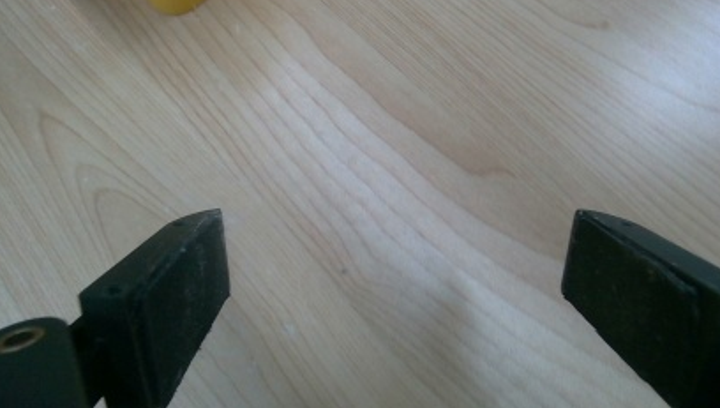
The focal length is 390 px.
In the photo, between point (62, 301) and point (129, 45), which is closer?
point (62, 301)

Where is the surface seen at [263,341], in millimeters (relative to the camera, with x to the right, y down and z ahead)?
(-35, 50, 138)

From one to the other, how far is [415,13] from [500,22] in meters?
0.04

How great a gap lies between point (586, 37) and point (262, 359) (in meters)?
0.20

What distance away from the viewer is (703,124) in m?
0.17

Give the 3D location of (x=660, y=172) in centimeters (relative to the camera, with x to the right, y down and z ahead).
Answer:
(12.7, -1.3, 15.9)

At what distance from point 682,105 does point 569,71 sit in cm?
5.1

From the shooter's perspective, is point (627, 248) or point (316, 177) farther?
point (316, 177)

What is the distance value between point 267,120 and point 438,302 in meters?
0.10

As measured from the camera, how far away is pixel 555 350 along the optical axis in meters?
0.14

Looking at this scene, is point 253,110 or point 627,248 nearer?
point 627,248

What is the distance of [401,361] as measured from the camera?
0.14 meters

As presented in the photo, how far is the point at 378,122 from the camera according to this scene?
0.546 ft

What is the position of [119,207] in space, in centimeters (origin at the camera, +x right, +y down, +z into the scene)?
(-9.7, 0.1, 15.4)

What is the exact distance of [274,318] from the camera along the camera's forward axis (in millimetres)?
141

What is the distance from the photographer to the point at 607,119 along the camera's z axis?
0.548 feet

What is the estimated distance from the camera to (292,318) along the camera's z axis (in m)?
0.14

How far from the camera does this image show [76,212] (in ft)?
0.50

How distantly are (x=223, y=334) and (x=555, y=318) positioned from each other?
0.400 feet

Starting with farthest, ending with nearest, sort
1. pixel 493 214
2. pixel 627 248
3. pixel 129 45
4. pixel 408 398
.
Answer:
pixel 129 45
pixel 493 214
pixel 408 398
pixel 627 248

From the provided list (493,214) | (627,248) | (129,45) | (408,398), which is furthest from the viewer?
(129,45)

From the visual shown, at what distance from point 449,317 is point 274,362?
6.5 cm

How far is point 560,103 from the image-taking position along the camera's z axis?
6.67 inches
